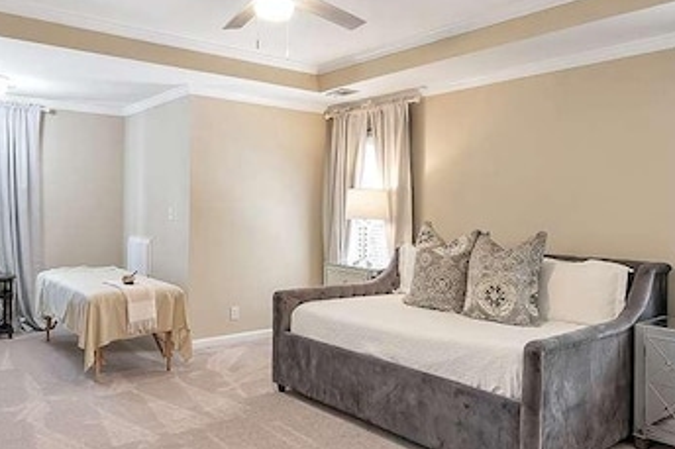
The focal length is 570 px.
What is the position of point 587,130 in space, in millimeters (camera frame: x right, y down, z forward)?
(1765, -664, 3931)

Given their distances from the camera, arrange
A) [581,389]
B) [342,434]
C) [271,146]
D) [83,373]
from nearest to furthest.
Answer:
[581,389] < [342,434] < [83,373] < [271,146]

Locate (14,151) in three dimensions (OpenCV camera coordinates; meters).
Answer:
(-3.34, -0.76, 6.14)

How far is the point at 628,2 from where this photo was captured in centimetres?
310

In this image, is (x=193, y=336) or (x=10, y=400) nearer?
(x=10, y=400)

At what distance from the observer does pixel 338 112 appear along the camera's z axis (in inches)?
233

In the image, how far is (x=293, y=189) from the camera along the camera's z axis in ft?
19.5

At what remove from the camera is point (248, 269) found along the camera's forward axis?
5669mm

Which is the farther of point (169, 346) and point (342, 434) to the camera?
point (169, 346)

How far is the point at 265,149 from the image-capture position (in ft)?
18.8

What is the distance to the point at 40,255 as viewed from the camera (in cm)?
632

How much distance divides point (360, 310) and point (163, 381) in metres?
1.66

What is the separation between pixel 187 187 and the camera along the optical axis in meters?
5.31

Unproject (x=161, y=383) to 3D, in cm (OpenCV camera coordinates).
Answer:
(-129, 117, 436)

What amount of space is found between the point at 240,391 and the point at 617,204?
2921mm

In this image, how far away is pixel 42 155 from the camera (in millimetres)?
6380

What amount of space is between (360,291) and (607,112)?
2.23 meters

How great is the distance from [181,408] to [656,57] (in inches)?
150

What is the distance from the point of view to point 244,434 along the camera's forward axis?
3383 millimetres

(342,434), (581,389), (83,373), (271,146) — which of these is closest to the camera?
(581,389)

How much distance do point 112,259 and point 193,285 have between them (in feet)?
6.81

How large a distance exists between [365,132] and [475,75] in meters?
1.33

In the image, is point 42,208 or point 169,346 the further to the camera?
point 42,208
